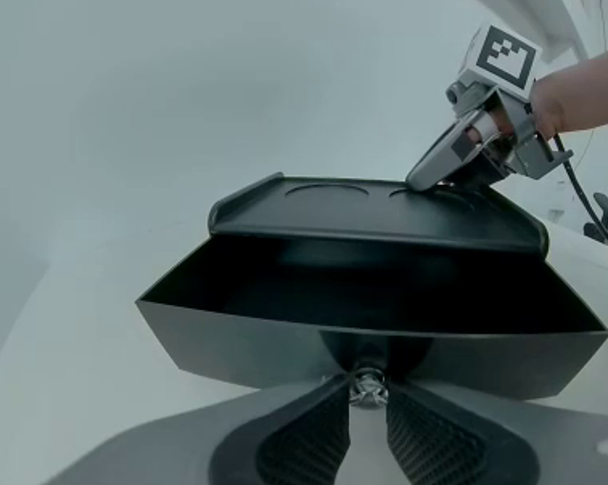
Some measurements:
Estimate depth: the spot at pixel (306, 228). Report lengths in inches.
About 6.5 in
How far is the spot at pixel (349, 262) from where the picture was taken in inches?
About 6.7 in
How much larger is the depth of the spot at pixel (301, 44) than that of the spot at pixel (153, 281) in inches?
About 3.7 in
distance the spot at pixel (153, 281) and the spot at pixel (182, 95)
Report lengths in inches.
About 10.4 in
Work out how far the spot at pixel (182, 95) is from the camera's viewpoint. Report lengths in inches.
About 12.9 in
